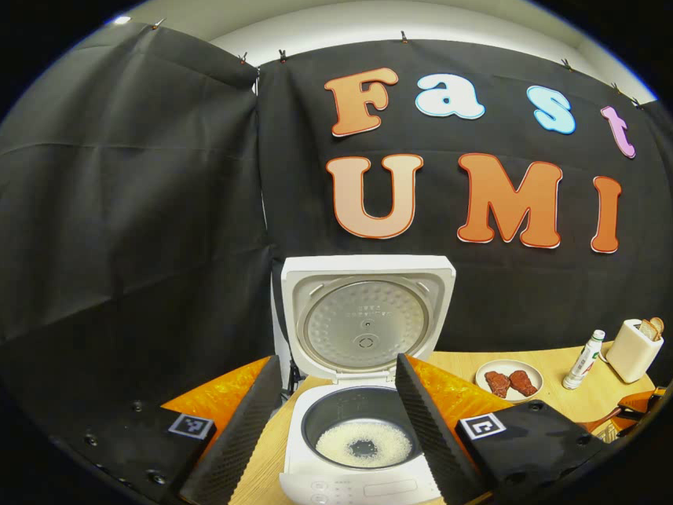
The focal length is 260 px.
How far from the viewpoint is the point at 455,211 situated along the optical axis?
28.42 inches

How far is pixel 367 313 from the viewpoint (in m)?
0.353

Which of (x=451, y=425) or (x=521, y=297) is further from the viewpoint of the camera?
(x=521, y=297)

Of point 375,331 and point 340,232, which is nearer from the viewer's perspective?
point 375,331

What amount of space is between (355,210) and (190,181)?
1.863ft

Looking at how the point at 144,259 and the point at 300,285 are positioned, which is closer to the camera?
the point at 300,285

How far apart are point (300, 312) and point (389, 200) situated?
596 mm

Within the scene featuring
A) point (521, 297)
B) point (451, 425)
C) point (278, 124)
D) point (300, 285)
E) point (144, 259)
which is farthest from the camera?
point (278, 124)

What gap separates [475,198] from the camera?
68.1 centimetres

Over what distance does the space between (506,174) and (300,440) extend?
0.901 metres

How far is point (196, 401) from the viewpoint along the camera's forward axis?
0.082 m

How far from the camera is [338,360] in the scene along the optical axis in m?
0.396

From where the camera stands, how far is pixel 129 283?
440mm

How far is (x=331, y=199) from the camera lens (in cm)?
93.1

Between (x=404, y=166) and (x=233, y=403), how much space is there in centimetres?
82.6

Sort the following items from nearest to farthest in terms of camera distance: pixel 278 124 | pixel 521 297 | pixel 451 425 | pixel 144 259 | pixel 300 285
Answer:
pixel 451 425 < pixel 300 285 < pixel 144 259 < pixel 521 297 < pixel 278 124

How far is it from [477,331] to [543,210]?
0.522m

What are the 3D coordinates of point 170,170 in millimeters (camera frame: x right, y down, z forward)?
(-469, -266, 565)

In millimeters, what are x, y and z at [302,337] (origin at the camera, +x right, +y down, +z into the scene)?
(-53, 151, 370)

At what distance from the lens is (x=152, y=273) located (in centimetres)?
51.8

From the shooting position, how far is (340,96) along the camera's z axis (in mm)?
803

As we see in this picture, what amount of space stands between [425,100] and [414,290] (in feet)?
2.537

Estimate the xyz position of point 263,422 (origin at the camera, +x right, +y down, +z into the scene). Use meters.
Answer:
(-0.039, 0.101, 0.100)
